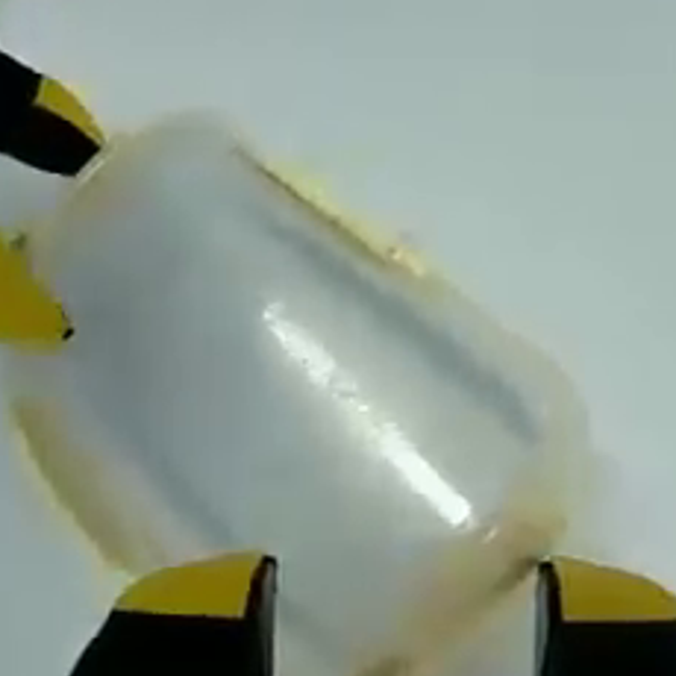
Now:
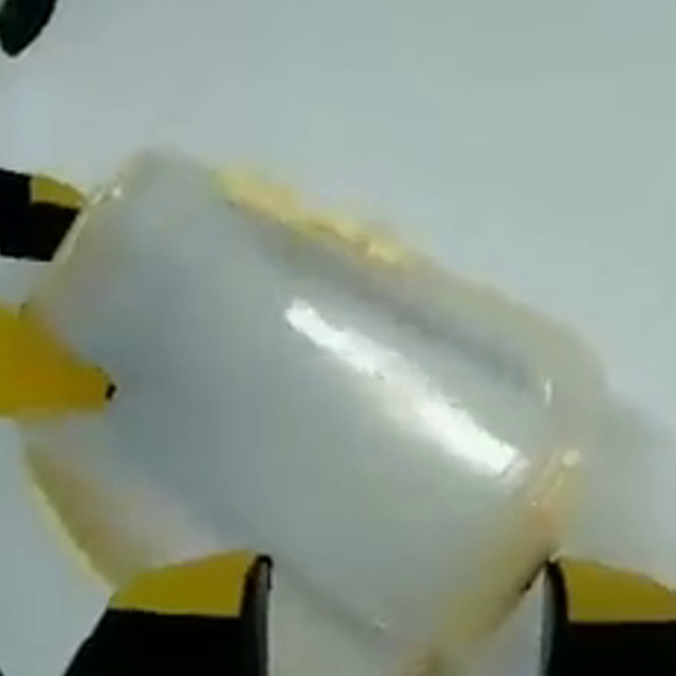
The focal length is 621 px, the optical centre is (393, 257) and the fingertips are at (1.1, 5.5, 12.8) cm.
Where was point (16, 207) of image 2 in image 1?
[18, 104]
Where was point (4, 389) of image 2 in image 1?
out of view
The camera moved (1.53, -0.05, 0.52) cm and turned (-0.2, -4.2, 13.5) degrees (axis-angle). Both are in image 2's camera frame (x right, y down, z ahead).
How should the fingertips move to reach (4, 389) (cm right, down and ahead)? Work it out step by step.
Same point in image 1: out of view, so can't triangulate
Estimated depth ≈ 13.6 cm
Right of the camera ≈ -10.1 cm
Down from the camera ≈ 3.4 cm
From the fingertips = (right, down, depth) - fingertips = (-10.1, 3.4, 13.6) - (1.1, 5.5, 12.8) = (-11.2, -2.1, 0.8) cm
If I closed now, would that point be between the fingertips? no
